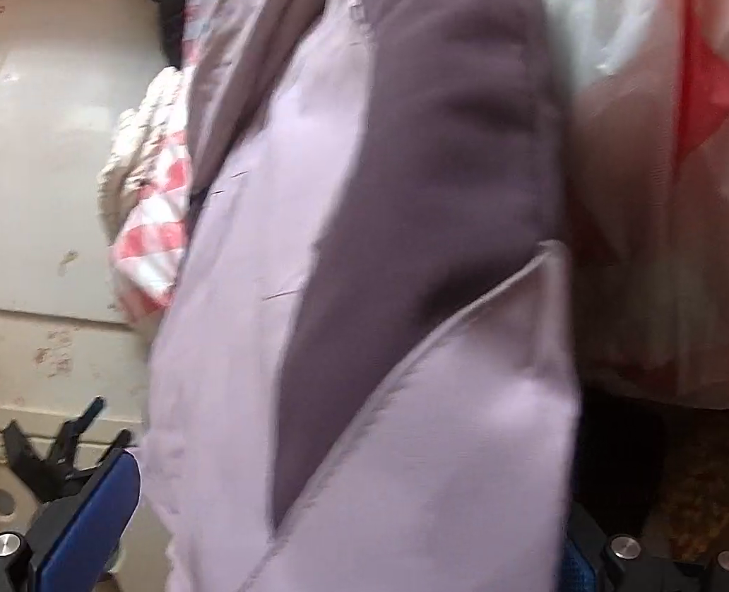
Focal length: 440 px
What is the distance between the camera and the spot at pixel (599, 570)? Answer in a sentence.

It's about 6.8 cm away.

From where this photo was taken, how far away is the spot at pixel (133, 250)? Tell me briefly.

Approximately 72.2 cm.

how far away is the spot at pixel (133, 250) from the spot at pixel (159, 237)
Tell me briefly.

Close to 7.6 cm.

Depth to the spot at pixel (61, 13), please. Tell me briefly.

Looks like 90.2 cm.

Compute the norm of the vector from the spot at pixel (61, 13) to the spot at pixel (39, 490). Tell me briefly.

About 137.0 cm apart.

Find which of the spot at pixel (39, 490) and the spot at pixel (70, 275) lies farther from the camera. Answer in a sentence.

I think the spot at pixel (70, 275).

